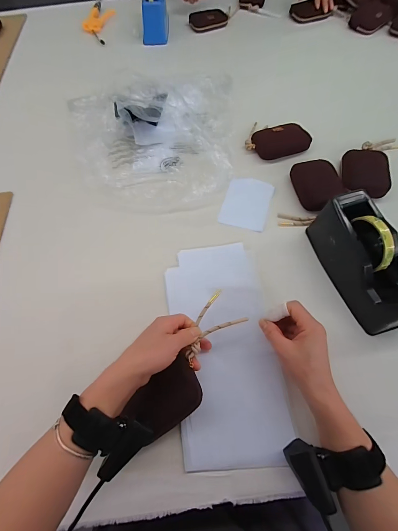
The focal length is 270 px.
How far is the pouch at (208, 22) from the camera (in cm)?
82.4
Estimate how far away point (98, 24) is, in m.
0.835
